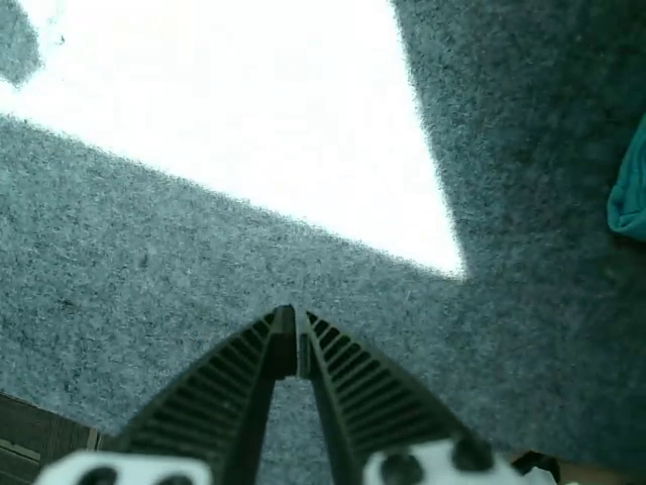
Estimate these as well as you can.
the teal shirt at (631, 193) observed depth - 20.8 cm
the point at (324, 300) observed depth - 25.0 cm
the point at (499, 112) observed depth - 21.5 cm
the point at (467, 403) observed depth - 24.9 cm
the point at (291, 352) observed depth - 12.4 cm
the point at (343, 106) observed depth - 22.5 cm
